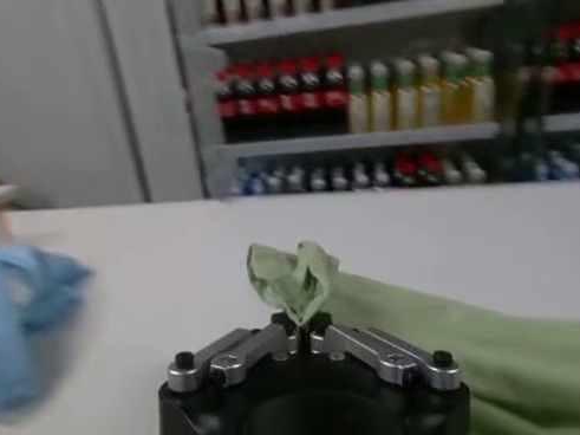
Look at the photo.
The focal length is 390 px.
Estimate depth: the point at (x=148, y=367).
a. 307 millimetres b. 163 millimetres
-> a.
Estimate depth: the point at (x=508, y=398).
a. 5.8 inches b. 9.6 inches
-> b.
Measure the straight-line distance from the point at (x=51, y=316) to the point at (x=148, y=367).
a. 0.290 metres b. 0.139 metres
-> b.
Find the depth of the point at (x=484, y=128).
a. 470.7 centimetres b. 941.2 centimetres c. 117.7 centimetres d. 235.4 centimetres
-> c.
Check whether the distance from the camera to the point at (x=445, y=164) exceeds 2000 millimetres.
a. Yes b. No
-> b.
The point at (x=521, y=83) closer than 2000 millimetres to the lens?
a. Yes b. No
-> a.
